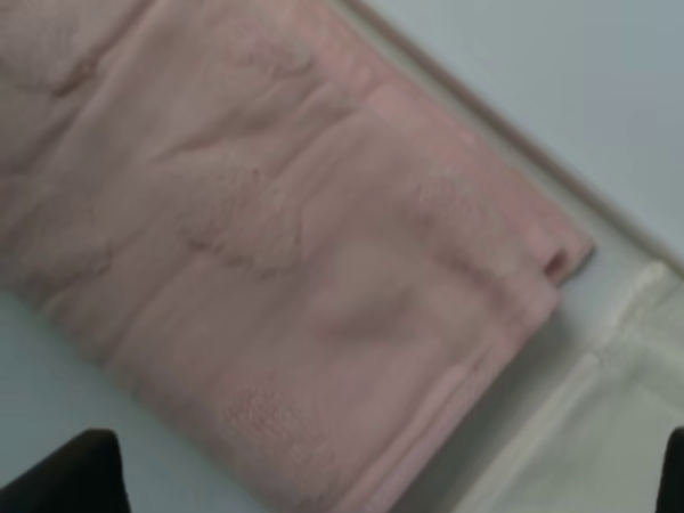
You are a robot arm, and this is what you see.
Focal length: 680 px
Looking at the pink towel at x=308, y=284 and the cloth at x=576, y=479, the one closer to the robot's fingers is the pink towel.
